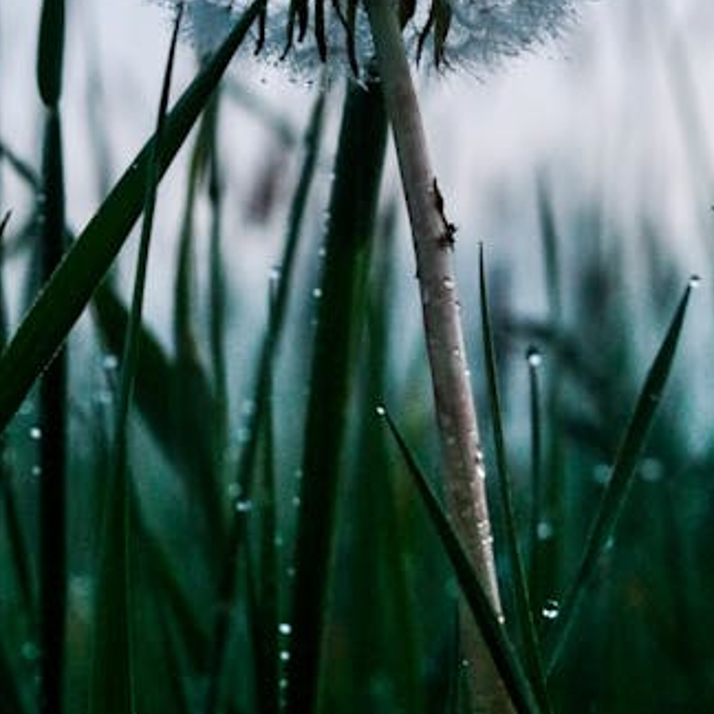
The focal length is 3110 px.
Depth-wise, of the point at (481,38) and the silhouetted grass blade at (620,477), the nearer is the silhouetted grass blade at (620,477).
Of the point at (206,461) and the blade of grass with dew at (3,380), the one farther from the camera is the point at (206,461).
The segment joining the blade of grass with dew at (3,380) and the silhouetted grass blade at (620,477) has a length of 0.05 metres.
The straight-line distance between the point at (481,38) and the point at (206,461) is 0.06 metres.
